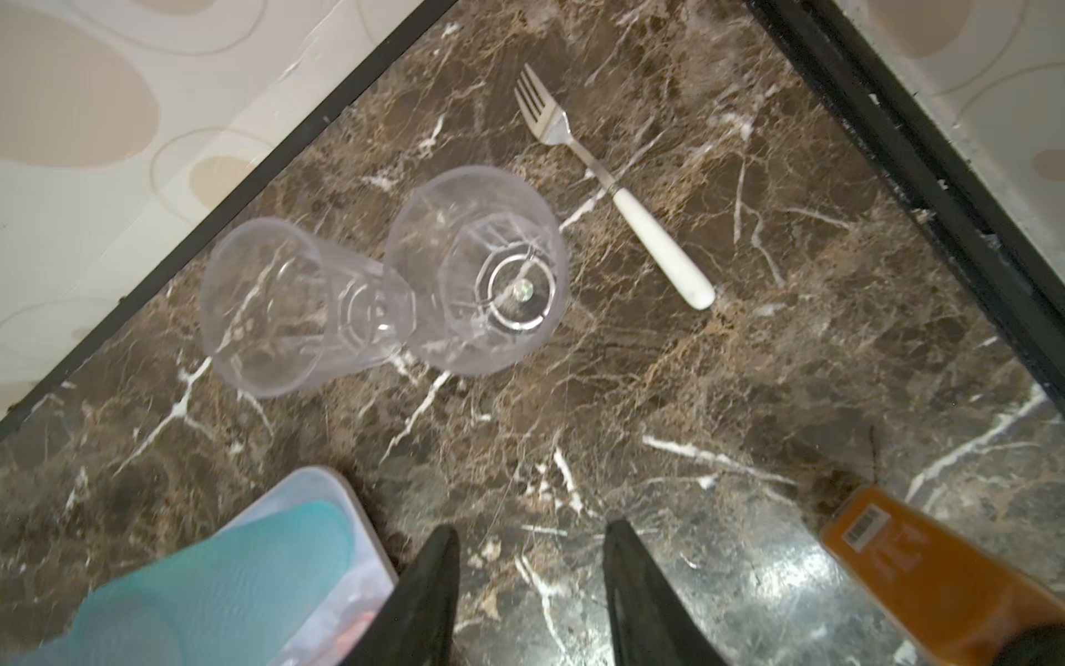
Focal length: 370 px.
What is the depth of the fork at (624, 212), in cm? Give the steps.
Actual size ~ 17.8 cm
Endpoints: (517, 83), (705, 308)
Apparent size = sqrt((705 - 517)**2 + (308 - 83)**2) = 293 px
Distance from the camera = focal length * actual size / apparent size = 370 * 17.8 / 293 = 22.5 cm
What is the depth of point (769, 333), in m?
0.213
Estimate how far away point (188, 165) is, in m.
0.299
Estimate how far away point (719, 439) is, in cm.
21.9
